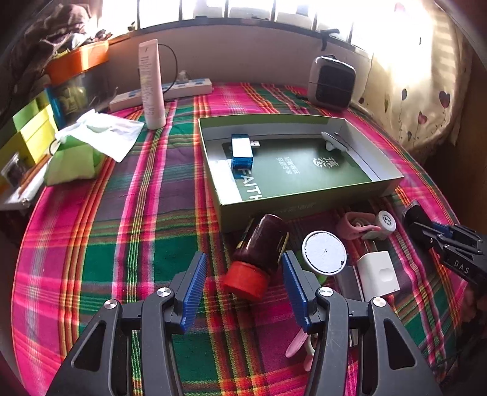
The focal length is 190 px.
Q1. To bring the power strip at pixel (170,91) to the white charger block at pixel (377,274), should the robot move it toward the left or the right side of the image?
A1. Right

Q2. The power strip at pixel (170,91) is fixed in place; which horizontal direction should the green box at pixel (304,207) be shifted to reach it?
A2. Left

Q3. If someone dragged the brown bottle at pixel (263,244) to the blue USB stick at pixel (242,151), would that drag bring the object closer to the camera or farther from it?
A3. Farther

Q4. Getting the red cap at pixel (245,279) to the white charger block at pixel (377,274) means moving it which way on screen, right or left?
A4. Right

